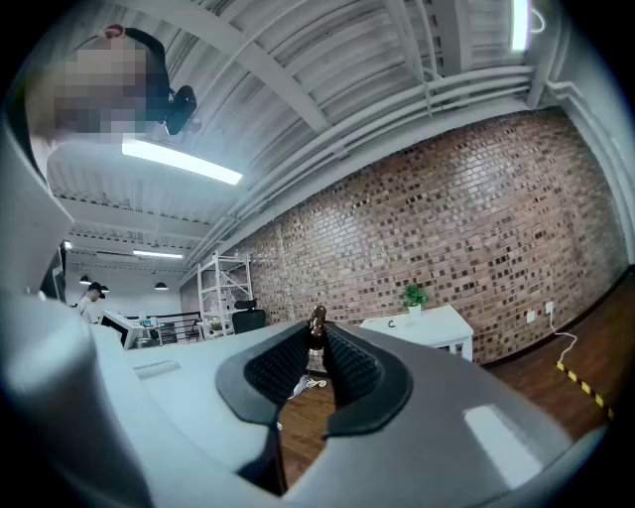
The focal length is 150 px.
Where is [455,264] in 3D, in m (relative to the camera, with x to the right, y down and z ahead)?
(1.171, 0.120, 1.011)

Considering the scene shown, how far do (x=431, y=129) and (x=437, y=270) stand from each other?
1518 mm

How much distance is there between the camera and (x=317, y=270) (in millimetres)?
1785

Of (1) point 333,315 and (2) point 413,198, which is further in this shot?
(1) point 333,315

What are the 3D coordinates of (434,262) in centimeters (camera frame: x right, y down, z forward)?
(101.1, 10.6, 112.1)

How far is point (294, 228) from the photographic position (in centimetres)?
206.9

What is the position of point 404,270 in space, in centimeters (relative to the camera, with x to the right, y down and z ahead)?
(78.7, 18.4, 126.1)

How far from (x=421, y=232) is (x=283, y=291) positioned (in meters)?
1.835

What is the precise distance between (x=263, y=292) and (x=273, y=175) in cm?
176.0

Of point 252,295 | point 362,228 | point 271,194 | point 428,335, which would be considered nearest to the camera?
point 428,335

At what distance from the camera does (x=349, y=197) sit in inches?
64.83

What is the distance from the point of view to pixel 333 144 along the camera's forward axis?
1369mm

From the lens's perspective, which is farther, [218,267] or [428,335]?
[218,267]

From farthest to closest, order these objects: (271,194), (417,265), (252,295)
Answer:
(252,295)
(271,194)
(417,265)

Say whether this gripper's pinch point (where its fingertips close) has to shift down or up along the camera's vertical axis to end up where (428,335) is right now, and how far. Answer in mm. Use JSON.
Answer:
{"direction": "down", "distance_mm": 433}

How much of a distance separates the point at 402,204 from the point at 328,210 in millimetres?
834

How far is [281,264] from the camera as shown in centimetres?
213.7

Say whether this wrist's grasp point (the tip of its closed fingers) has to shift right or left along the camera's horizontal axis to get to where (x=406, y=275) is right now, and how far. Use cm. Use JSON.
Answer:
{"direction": "right", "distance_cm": 80.9}

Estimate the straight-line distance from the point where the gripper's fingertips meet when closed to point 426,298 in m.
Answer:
1.275

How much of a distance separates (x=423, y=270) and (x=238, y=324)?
2294mm

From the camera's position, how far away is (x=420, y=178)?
1.227 meters

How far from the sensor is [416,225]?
123.5 cm

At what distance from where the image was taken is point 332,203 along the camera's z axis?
1.766 meters

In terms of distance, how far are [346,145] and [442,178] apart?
3.424 feet

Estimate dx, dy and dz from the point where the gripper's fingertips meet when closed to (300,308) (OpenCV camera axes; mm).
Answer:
(-235, 701, 1766)

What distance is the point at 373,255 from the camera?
143.7 centimetres

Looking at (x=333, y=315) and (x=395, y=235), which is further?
(x=333, y=315)
